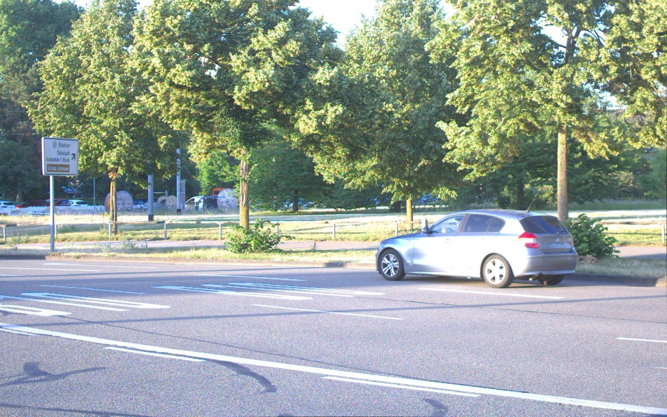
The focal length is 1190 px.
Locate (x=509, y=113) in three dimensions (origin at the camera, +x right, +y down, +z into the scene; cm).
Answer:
(397, -202, 2657)

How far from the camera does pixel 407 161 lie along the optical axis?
3844 centimetres

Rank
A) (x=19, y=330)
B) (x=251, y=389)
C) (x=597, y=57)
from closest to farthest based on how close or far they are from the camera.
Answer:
(x=251, y=389), (x=19, y=330), (x=597, y=57)

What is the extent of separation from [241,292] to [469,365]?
30.7ft

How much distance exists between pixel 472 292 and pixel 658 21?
821cm

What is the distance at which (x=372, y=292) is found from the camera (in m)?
20.3

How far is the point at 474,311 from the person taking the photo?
1686cm

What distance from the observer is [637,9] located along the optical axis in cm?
2551

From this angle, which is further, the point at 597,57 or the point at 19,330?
the point at 597,57

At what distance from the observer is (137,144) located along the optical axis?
145 ft

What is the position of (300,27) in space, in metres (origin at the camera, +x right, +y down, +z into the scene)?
(-0.83, -4.72, 32.03)

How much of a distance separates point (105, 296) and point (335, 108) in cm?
1413

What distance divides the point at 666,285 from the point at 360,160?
13497mm

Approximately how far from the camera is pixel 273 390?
9.67m

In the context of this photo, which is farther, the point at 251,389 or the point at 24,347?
the point at 24,347

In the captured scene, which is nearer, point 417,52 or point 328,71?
point 328,71

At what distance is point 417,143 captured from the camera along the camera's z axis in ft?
124

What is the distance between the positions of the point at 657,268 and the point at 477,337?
12772mm

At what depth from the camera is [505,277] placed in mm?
21233

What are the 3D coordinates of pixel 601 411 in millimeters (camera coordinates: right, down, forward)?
(1996, 1521, 8780)

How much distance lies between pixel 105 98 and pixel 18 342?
103ft

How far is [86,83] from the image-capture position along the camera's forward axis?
46427mm

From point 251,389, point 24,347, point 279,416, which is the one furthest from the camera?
point 24,347
